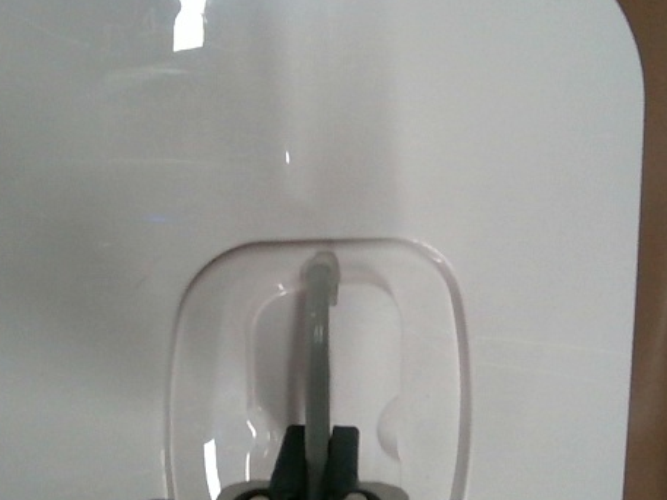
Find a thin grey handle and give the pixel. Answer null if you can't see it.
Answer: column 318, row 331
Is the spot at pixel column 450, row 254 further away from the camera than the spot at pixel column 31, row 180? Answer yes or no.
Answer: yes
